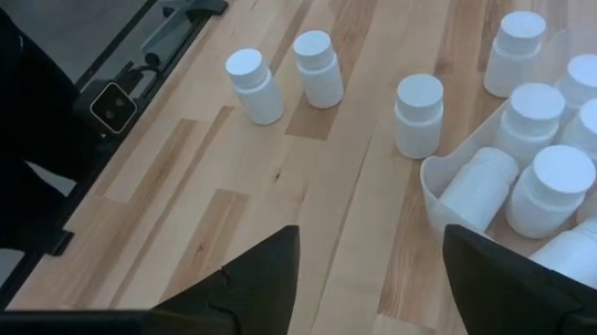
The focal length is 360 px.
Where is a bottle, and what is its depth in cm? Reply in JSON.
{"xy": [318, 64], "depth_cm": 33.4}
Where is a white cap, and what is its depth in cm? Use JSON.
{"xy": [419, 91], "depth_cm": 28.2}
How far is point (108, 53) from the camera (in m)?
1.998
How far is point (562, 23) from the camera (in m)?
0.394
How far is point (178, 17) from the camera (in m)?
1.833
